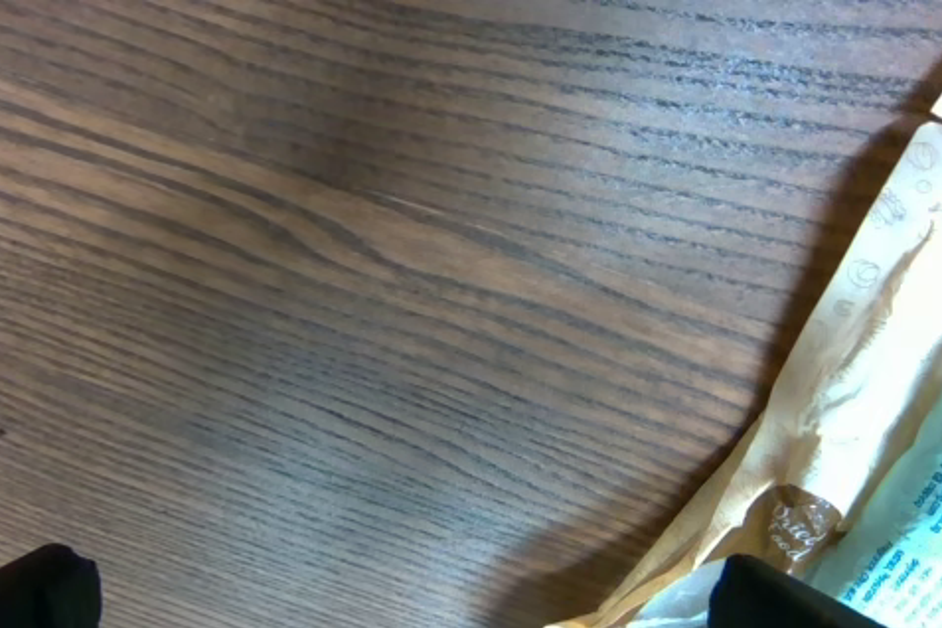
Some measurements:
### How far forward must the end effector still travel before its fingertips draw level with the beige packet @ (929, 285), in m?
0.050 m ahead.

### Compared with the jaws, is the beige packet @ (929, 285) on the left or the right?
Easy: right.

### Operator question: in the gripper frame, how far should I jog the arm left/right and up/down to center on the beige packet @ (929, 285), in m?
You'd move 0.107 m to the right and 0.029 m up.

